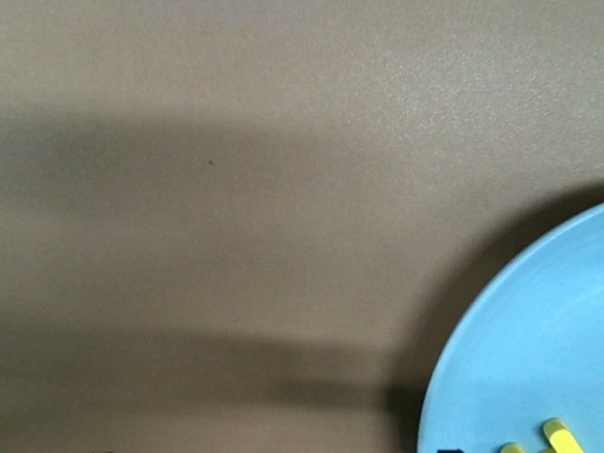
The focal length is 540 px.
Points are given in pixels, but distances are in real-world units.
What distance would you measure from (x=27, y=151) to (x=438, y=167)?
15.0 cm

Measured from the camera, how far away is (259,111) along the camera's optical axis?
0.20 m

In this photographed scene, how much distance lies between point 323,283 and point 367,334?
0.03 m

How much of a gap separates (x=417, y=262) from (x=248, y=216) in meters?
0.07

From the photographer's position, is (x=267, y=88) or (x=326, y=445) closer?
(x=267, y=88)

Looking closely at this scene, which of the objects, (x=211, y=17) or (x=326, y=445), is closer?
(x=211, y=17)

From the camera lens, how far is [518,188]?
0.20 meters

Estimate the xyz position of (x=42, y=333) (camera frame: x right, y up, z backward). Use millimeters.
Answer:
(-102, -42, -211)

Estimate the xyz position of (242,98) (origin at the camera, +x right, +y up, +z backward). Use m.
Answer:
(-0.021, 0.045, -0.196)

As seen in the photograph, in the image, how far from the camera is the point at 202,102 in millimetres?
196

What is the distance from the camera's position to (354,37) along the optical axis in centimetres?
19.2

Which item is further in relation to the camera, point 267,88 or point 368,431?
point 368,431

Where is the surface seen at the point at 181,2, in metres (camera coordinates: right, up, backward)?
(-0.041, 0.077, -0.190)

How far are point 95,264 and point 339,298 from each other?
0.09m

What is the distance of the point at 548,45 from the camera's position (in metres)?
0.19

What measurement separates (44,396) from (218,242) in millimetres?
97

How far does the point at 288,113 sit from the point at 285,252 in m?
0.05

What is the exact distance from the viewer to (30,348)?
212 mm

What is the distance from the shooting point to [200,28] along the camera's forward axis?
19.2cm

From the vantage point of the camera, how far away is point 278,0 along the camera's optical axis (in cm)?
19.0

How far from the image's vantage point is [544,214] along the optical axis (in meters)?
0.20
